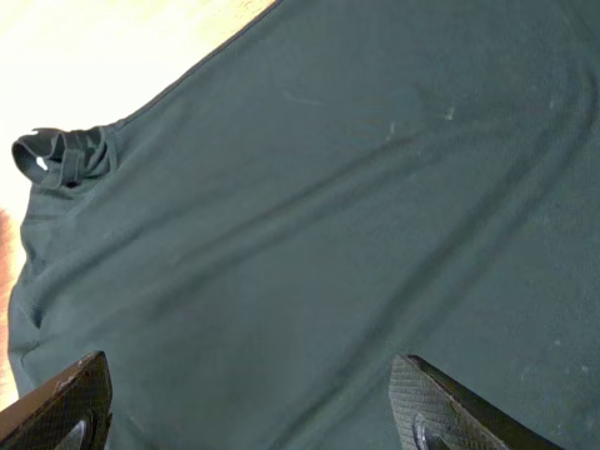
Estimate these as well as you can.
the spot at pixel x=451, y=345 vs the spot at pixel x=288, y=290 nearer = The spot at pixel x=451, y=345.
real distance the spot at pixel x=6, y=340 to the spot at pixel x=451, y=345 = 0.532 meters.
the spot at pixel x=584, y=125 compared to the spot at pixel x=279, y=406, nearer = The spot at pixel x=584, y=125.
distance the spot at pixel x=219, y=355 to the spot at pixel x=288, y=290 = 0.093 meters.
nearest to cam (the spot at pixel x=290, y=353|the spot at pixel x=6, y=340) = The spot at pixel x=290, y=353.
